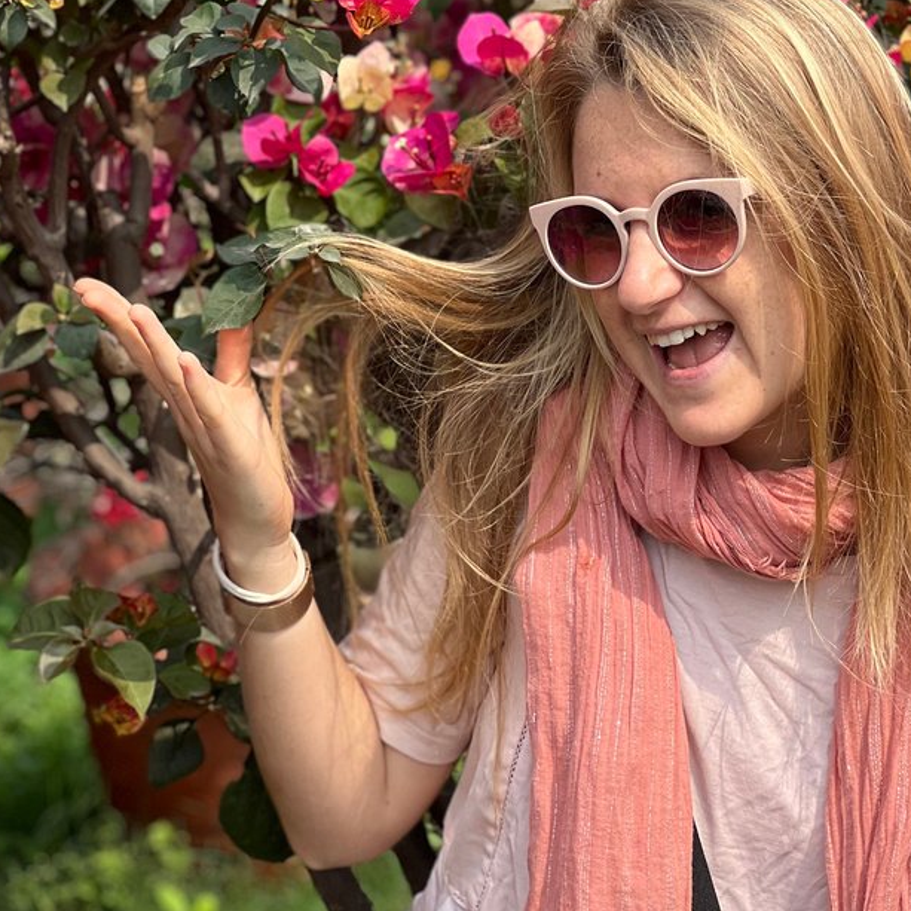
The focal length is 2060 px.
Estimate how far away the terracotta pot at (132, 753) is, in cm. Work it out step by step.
Edges: (75, 676), (245, 752)
Real size ≈ 28.3 cm
Apparent size = √((245 − 75)² + (752 − 676)²) = 186 px
Depth = focal length × real size / apparent size = 2060 × 28.3 / 186 = 313.4 cm
